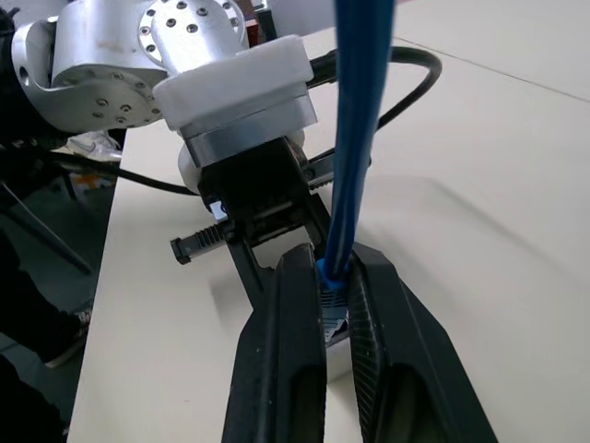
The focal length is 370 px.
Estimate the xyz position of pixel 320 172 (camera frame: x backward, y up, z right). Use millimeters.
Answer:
(-171, 24, 14)

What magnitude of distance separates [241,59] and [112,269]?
187 mm

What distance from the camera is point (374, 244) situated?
0.697 ft

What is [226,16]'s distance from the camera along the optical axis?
0.175 meters

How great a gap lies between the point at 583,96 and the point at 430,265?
222 millimetres

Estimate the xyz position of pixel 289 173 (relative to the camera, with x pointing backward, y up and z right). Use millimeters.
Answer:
(-159, 22, 0)

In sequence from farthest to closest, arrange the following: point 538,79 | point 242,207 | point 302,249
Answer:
point 538,79
point 242,207
point 302,249

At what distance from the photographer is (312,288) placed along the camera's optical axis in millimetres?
72

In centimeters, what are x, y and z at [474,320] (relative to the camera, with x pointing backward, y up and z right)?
(-16.4, -4.4, 8.4)

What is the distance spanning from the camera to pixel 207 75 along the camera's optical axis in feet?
0.355

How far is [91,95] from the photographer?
0.629 feet

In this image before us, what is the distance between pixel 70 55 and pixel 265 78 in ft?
0.420

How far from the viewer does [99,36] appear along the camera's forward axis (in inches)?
6.97

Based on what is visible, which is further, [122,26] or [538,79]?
[538,79]

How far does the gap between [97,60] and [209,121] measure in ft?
0.343

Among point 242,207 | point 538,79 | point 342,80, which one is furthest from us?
point 538,79

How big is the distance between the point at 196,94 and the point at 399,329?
8.7cm

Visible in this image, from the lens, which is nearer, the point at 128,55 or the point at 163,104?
the point at 163,104

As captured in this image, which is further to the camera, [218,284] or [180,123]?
[218,284]

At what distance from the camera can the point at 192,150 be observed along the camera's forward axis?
0.391ft

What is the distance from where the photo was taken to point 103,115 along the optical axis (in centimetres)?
20.6

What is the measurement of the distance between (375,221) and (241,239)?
101 mm

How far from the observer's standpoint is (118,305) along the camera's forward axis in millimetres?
217
